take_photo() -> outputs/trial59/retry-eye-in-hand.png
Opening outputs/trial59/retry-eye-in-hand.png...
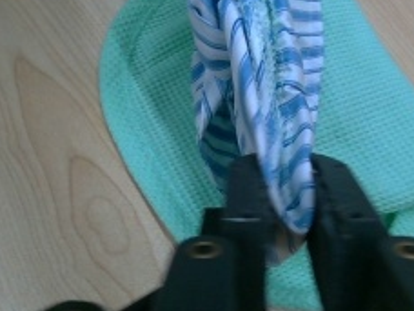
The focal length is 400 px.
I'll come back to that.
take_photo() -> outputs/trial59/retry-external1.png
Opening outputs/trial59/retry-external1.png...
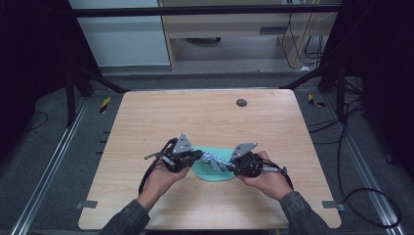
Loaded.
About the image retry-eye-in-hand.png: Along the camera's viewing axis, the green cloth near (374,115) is 6.2 inches out.
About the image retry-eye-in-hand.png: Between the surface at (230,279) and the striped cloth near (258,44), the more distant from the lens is the striped cloth near (258,44).
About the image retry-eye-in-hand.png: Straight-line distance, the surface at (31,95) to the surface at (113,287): 3.6 inches.
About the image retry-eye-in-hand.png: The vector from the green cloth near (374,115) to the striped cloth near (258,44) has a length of 3.6 inches.
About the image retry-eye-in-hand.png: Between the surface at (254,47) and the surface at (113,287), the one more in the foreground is the surface at (254,47).
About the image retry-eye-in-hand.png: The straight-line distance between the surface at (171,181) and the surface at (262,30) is 3.3 inches.
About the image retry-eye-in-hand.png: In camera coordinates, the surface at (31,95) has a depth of 7.0 inches.
